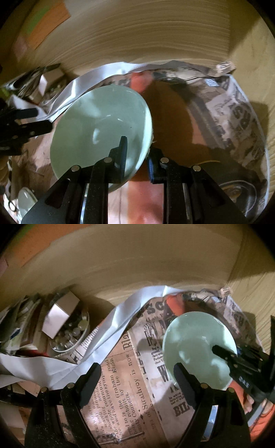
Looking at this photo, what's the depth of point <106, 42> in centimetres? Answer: 19.1 cm
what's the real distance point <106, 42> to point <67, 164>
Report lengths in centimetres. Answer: 23.9 cm
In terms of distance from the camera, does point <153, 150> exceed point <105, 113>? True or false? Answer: False
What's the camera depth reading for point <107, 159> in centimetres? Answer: 7.4 cm
